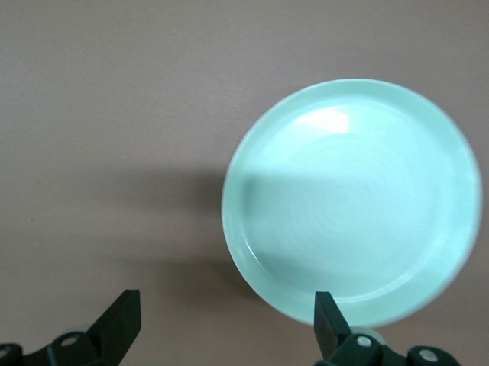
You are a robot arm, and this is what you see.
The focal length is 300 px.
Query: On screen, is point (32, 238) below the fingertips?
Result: no
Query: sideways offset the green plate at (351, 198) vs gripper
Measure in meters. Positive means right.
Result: +0.091
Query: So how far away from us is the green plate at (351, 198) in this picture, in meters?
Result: 0.229
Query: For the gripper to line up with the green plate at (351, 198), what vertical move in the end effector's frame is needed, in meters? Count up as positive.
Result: +0.047
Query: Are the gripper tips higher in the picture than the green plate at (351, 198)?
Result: no
